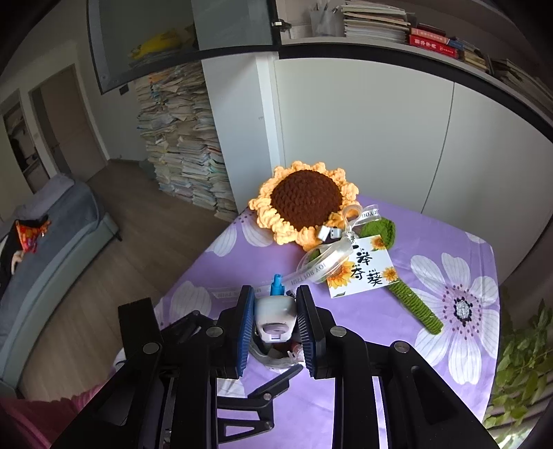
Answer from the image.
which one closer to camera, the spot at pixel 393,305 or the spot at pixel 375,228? the spot at pixel 393,305
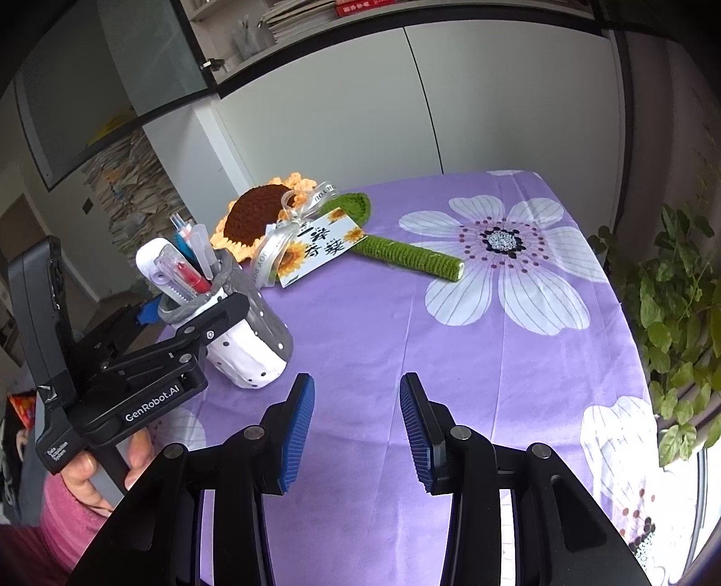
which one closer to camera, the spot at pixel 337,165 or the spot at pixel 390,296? the spot at pixel 390,296
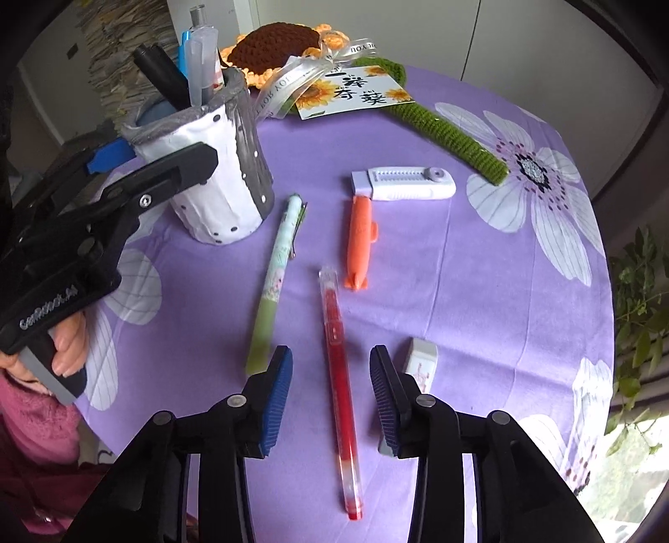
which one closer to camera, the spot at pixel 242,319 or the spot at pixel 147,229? the spot at pixel 242,319
